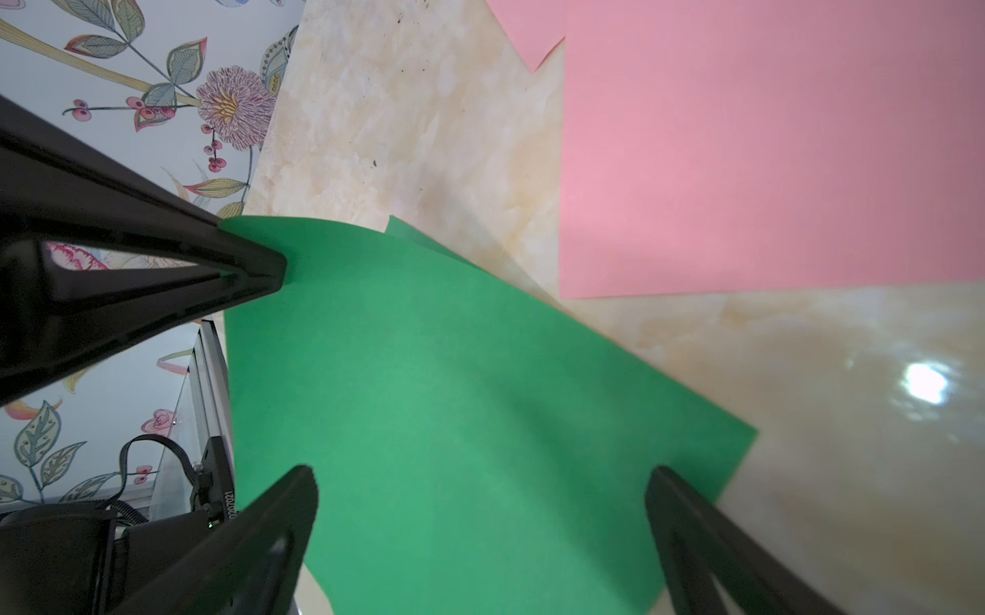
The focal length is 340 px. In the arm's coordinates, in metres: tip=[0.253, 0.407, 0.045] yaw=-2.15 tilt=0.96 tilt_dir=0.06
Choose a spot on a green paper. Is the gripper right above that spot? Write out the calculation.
Green paper: pixel (480, 428)
Going straight down, the gripper lands at: (530, 476)
Gap right in the picture: about -0.020 m
Gap up in the picture: about 0.013 m
Picture right, in the arm's axes = (cos(yaw), sin(yaw)) = (cos(-2.15), sin(-2.15)) = (-0.547, -0.837)
Picture up, in the arm's axes = (-sin(yaw), cos(yaw)) = (0.837, -0.547)
Move = gap right * picture right + gap up * picture up = -0.020 * (-0.547, -0.837) + 0.013 * (0.837, -0.547) = (0.022, 0.010) m
Target = tip + move = (0.253, 0.407) + (0.022, 0.010) = (0.275, 0.417) m
Length of the move = sqrt(0.022^2 + 0.010^2) = 0.024 m
Lined up (within 0.02 m)? 0.024 >= 0.02, so no
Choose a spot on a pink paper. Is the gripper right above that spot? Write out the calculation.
Pink paper: pixel (774, 150)
Going straight down, the gripper lands at: (530, 476)
Gap right in the picture: about 0.074 m
Gap up in the picture: about 0.083 m
Picture right, in the arm's axes = (cos(yaw), sin(yaw)) = (cos(-2.15), sin(-2.15)) = (-0.547, -0.837)
Picture up, in the arm's axes = (-sin(yaw), cos(yaw)) = (0.837, -0.547)
Move = gap right * picture right + gap up * picture up = 0.074 * (-0.547, -0.837) + 0.083 * (0.837, -0.547) = (0.029, -0.107) m
Target = tip + move = (0.253, 0.407) + (0.029, -0.107) = (0.282, 0.300) m
Length of the move = sqrt(0.029^2 + (-0.107)^2) = 0.111 m
Lined up (within 0.02 m)? 0.111 >= 0.02, so no
